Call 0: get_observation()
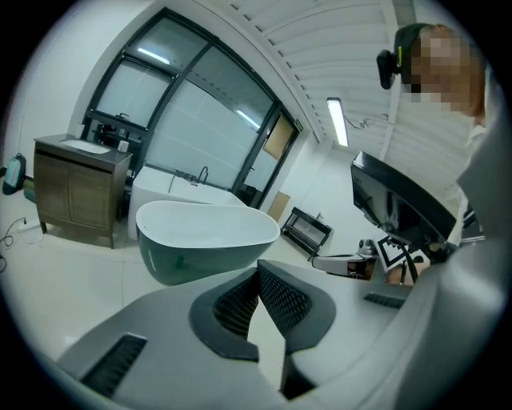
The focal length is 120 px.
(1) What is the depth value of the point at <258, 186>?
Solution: Approximately 2.67 m
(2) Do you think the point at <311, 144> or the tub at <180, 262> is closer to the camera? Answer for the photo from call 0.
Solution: The tub at <180, 262>
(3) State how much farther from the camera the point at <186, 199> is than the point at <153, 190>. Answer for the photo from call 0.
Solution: Approximately 0.21 m
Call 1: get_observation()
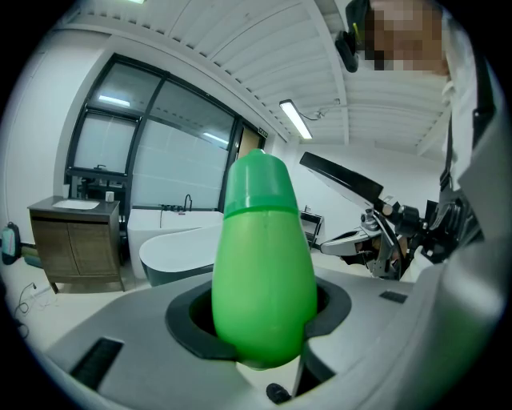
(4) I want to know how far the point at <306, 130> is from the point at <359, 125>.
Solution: Approximately 1.19 m
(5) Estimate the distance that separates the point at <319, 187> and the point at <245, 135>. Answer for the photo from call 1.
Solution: Approximately 2.11 m
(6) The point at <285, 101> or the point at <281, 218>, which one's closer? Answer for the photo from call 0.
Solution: The point at <285, 101>
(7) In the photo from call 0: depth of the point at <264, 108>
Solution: Approximately 1.87 m
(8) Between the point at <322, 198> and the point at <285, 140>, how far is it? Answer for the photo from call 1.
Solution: Approximately 1.87 m
